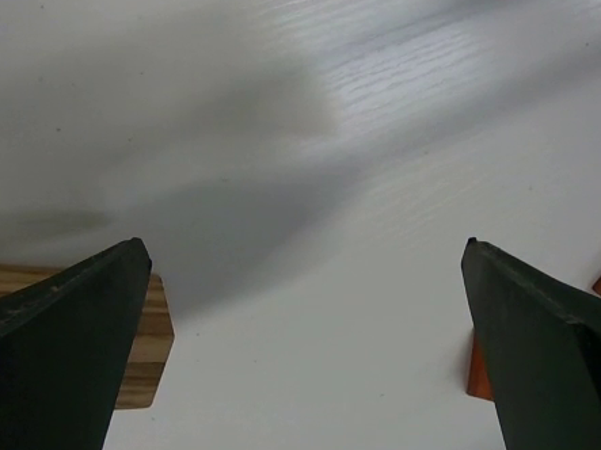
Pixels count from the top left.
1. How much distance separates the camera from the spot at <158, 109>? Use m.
about 0.148 meters
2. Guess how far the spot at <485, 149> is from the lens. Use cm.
about 20.0 centimeters
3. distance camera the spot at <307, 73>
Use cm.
about 15.7 centimeters
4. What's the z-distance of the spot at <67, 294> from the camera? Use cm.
about 10.6 centimeters
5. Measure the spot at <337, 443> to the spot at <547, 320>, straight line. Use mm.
about 207 millimeters
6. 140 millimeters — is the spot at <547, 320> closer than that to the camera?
yes
